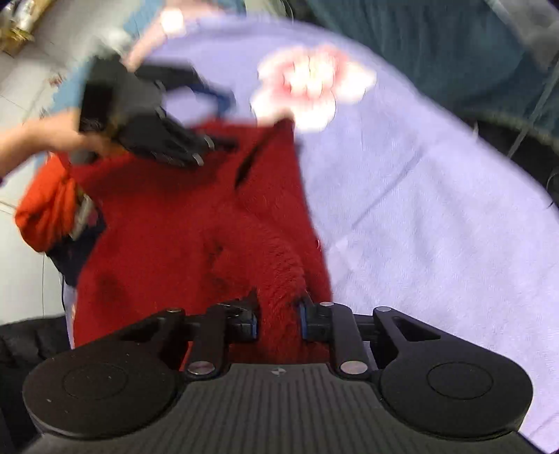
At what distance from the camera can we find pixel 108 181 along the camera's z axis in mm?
254

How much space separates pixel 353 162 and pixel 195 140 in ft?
0.468

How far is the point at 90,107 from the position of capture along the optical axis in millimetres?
152

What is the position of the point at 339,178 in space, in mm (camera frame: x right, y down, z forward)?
(49, -46, 221)

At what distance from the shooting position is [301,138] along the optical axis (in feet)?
0.822

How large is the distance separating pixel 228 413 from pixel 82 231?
0.436m

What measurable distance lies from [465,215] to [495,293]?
0.207 feet

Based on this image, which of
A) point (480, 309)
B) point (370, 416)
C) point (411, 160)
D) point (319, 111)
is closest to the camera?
point (370, 416)

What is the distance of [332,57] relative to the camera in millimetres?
265

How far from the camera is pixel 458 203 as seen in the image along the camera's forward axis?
166 mm

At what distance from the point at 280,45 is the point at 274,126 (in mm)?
194

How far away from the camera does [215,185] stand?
0.225 metres

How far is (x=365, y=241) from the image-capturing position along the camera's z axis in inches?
7.67

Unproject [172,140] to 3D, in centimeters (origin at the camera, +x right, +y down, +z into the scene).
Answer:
(-9.9, -8.1, 20.7)

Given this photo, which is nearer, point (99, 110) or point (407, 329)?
point (407, 329)

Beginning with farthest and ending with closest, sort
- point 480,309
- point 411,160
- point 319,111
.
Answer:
point 319,111, point 411,160, point 480,309

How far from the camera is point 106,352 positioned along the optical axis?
5.3cm

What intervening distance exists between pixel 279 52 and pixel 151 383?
0.390 meters

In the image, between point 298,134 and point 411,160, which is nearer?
point 411,160

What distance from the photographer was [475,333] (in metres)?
0.133

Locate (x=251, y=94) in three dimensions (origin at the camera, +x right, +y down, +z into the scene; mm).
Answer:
(-41, -177, 302)

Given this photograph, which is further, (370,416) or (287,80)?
(287,80)

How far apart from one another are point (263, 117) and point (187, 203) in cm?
13.0
